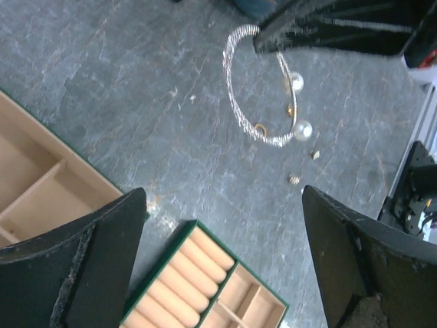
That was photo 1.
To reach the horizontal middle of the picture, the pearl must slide left.
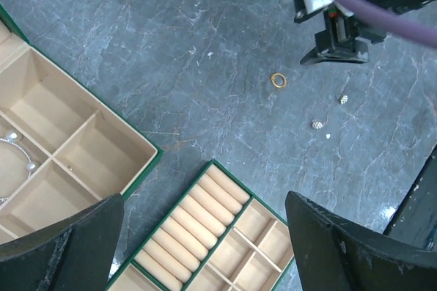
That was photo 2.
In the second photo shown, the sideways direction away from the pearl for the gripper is right.
